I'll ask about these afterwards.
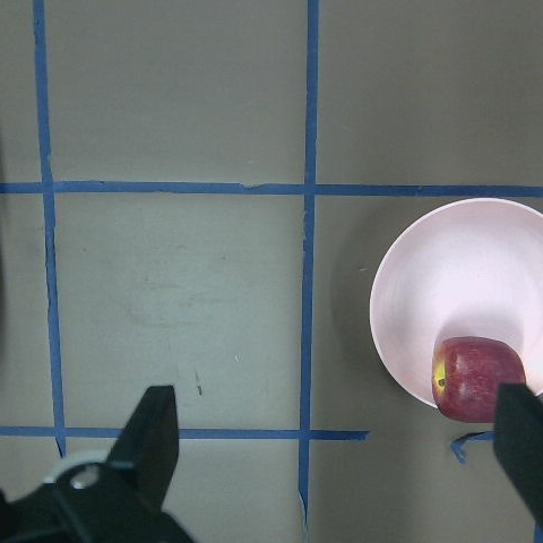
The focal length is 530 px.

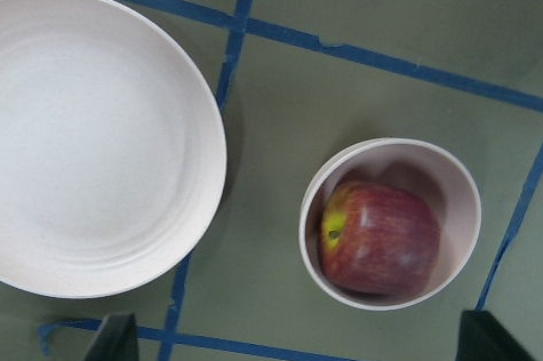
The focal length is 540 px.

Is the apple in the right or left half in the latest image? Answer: Right.
